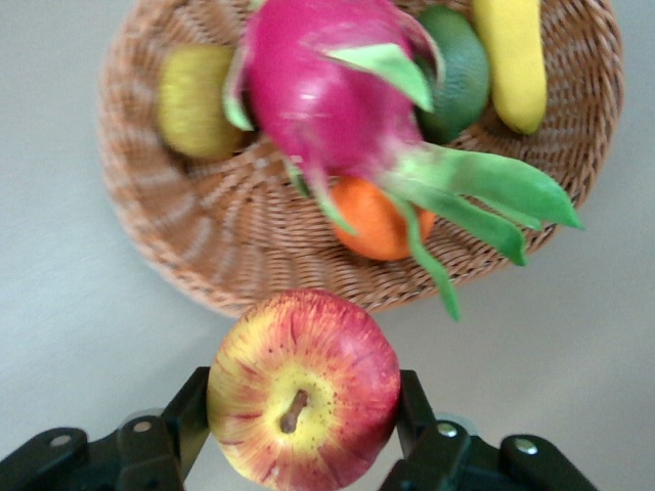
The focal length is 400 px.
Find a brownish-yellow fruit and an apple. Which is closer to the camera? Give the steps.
Brownish-yellow fruit: pixel (194, 127), depth ≈ 23.1 cm
Apple: pixel (303, 389), depth ≈ 12.8 cm
Comparison: 12.8 < 23.1
Closer: apple
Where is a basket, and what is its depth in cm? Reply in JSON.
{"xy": [226, 229], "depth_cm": 28.8}
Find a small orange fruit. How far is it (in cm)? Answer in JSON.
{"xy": [364, 207], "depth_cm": 23.7}
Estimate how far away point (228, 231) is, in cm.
28.8
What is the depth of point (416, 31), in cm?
21.9
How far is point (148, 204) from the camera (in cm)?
24.0
